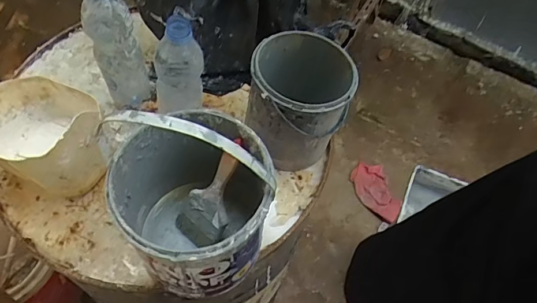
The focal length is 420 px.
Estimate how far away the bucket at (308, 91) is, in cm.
65.8
